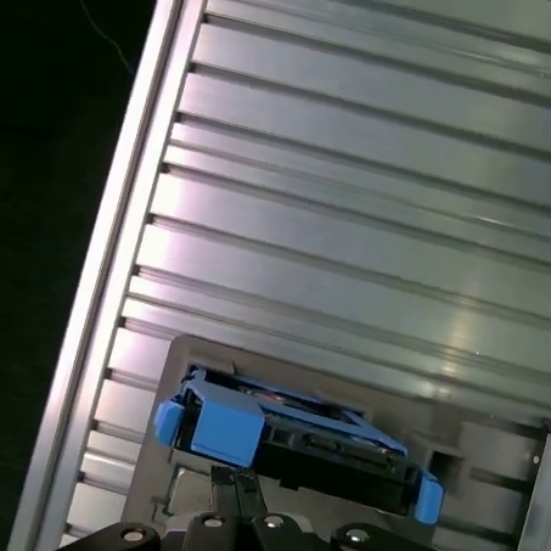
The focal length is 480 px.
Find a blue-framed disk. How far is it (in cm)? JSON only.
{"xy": [303, 440], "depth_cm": 19.9}
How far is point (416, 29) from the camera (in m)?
0.356
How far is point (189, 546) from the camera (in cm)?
9.8
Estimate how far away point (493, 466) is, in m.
0.345
